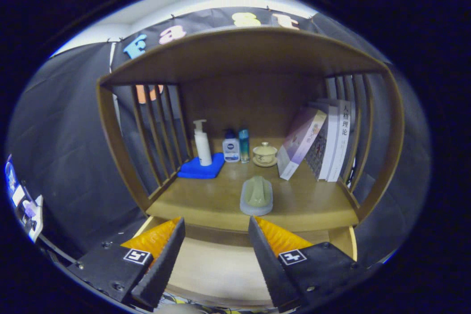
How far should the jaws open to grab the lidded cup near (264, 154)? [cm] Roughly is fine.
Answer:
8 centimetres.
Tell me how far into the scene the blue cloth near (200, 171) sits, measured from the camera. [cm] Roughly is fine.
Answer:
46 centimetres.
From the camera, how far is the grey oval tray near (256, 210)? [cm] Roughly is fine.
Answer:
27 centimetres.
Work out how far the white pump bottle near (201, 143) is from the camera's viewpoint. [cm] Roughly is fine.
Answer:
49 centimetres.
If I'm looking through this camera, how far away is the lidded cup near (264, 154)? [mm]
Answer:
439 millimetres.
